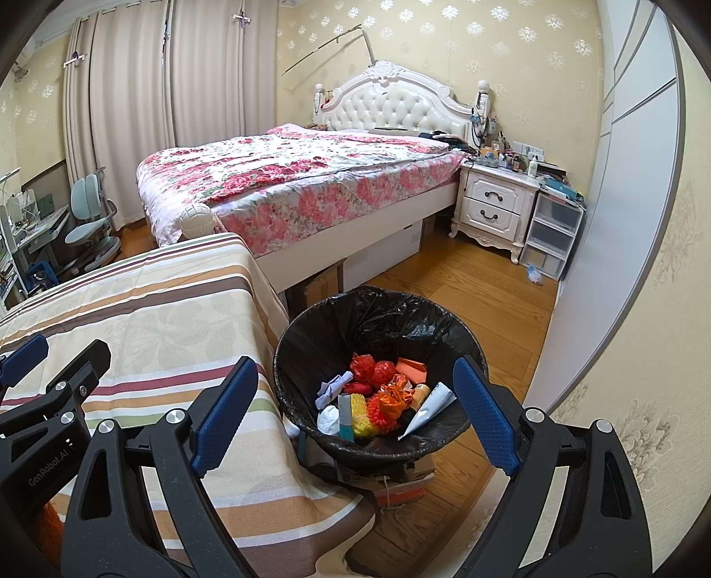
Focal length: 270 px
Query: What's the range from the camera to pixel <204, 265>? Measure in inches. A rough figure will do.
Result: 15 in.
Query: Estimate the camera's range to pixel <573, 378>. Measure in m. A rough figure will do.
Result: 0.42 m.
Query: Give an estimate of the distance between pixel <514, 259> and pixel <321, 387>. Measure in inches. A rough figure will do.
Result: 66 in.
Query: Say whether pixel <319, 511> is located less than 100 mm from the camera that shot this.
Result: No.
